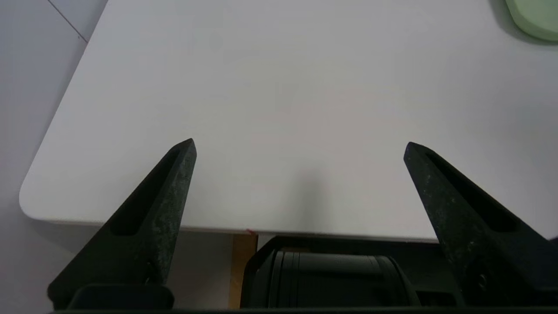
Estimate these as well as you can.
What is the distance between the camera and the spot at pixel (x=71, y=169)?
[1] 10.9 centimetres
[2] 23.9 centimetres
[2] 23.9 centimetres
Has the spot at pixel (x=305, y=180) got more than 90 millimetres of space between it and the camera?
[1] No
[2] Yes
[2] Yes
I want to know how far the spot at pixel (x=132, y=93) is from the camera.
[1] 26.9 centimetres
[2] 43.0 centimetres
[1] 26.9 centimetres
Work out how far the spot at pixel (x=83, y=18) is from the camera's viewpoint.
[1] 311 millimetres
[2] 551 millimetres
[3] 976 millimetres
[1] 311 millimetres
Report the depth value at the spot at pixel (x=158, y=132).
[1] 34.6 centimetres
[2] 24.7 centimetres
[2] 24.7 centimetres
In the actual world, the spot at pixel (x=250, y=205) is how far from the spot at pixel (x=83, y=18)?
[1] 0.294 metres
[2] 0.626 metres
[1] 0.294 metres
